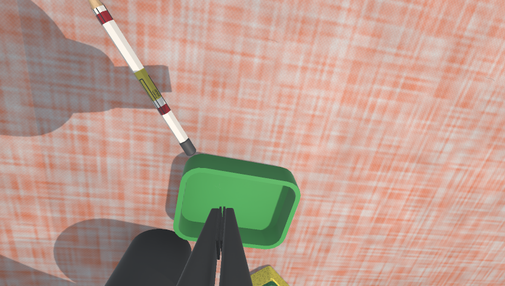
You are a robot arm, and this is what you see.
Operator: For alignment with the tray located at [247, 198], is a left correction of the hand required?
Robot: no
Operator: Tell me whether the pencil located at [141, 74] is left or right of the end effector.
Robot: left
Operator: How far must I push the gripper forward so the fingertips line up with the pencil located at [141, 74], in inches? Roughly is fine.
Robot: 4 in
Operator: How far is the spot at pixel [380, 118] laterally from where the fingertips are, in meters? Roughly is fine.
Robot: right 0.12 m
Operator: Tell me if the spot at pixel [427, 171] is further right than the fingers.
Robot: yes
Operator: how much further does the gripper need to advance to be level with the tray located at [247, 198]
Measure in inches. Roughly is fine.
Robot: 4 in
